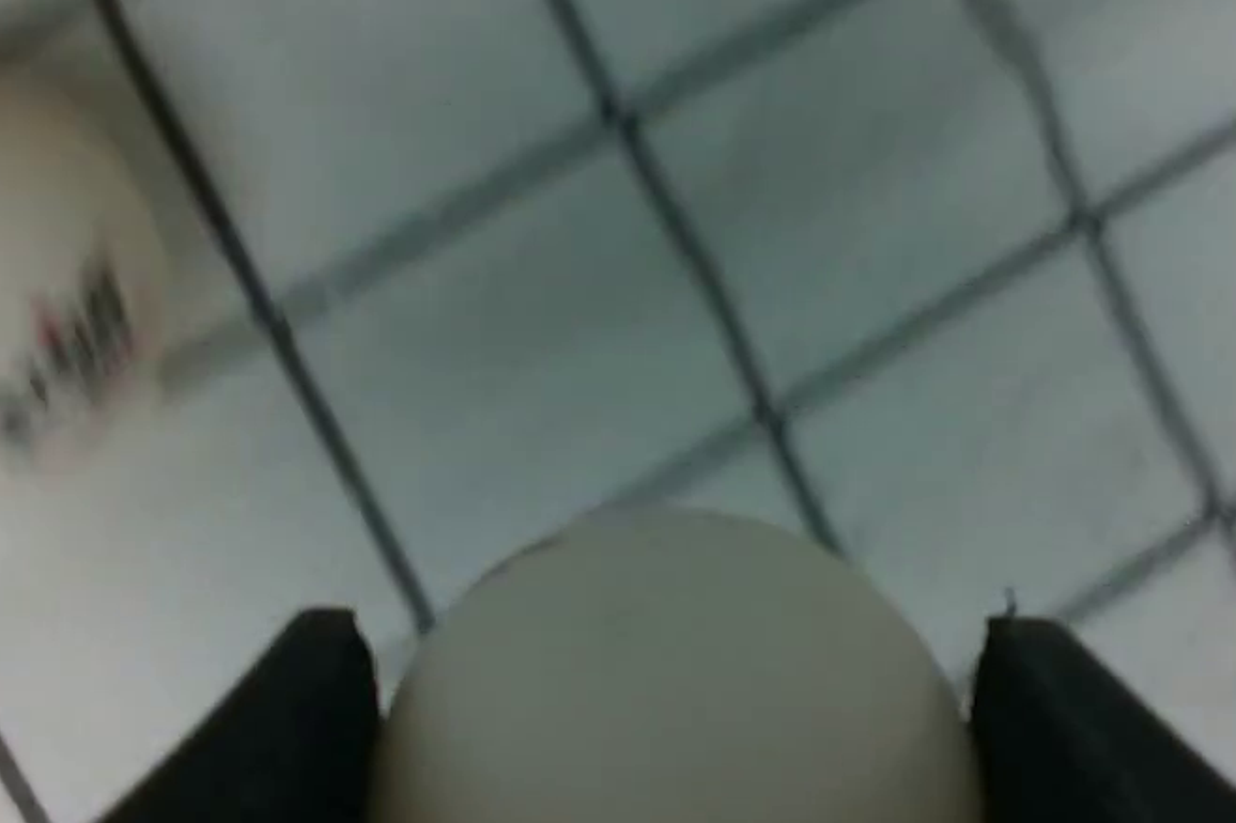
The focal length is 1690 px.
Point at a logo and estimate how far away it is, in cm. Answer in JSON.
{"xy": [59, 382], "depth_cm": 18.3}
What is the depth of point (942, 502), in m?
0.218
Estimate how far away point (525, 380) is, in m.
0.207
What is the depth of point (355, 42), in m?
0.203
